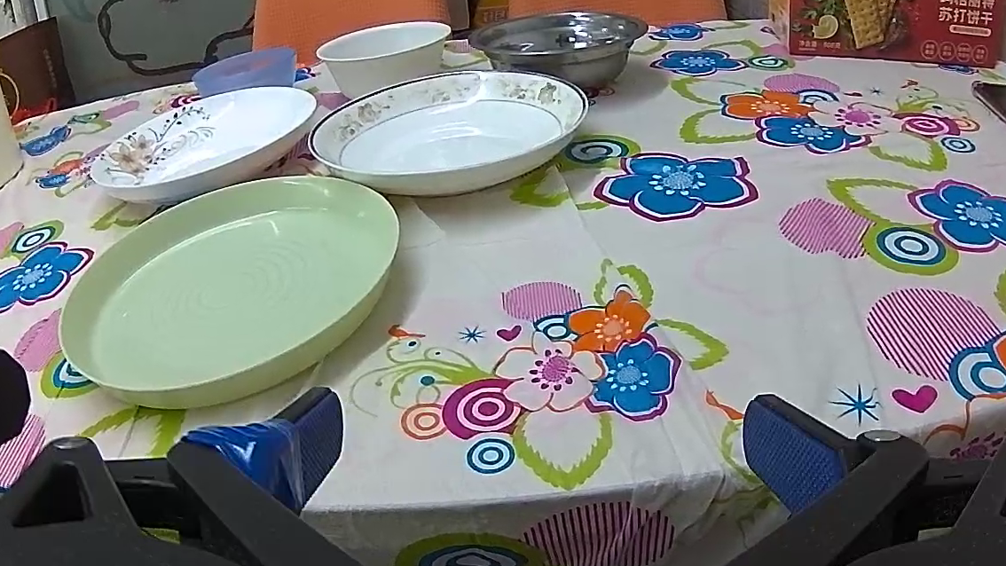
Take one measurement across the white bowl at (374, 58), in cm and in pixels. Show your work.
Actual size ≈ 10.2 cm
Edges: (330, 72), (449, 36)
Size in pixels = sqrt((449 - 330)^2 + (72 - 36)^2) = 124 px
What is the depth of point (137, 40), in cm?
156.0
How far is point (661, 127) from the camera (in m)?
0.456
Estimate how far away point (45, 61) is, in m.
1.416
